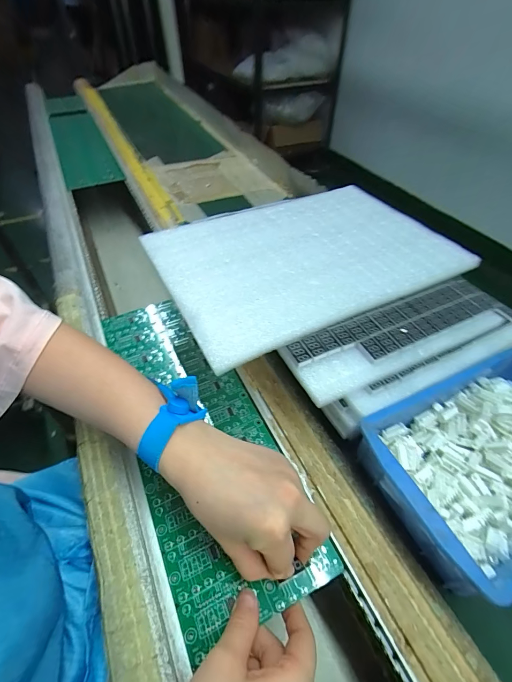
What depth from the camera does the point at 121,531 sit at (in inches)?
10.64

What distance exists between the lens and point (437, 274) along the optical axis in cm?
34.0

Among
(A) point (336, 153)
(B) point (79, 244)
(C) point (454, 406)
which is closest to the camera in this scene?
(C) point (454, 406)

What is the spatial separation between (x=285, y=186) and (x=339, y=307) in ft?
1.58

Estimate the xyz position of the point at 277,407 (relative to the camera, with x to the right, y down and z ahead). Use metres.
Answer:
(0.022, 0.068, 0.344)

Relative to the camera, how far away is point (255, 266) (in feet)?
1.15

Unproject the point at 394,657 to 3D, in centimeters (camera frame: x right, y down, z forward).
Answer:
(9.5, 21.8, 22.8)

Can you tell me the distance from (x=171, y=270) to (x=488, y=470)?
345 mm

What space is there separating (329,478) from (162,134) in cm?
128.6

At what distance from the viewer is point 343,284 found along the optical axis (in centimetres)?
33.0

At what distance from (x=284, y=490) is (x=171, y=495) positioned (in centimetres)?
13.1

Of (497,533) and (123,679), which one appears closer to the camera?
(123,679)

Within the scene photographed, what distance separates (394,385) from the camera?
29.0cm

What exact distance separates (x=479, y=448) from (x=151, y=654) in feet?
0.98

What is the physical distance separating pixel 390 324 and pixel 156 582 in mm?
288

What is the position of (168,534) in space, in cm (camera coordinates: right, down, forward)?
(-7.3, 16.2, 27.8)

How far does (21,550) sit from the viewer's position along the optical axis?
26.1 cm

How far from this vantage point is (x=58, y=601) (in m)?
0.29

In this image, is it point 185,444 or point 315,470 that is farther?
point 315,470

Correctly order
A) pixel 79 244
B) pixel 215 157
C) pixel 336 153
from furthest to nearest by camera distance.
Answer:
pixel 336 153 > pixel 215 157 > pixel 79 244

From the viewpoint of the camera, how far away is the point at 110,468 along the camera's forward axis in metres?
0.30

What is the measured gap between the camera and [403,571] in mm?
249

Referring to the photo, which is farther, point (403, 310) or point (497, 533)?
point (403, 310)
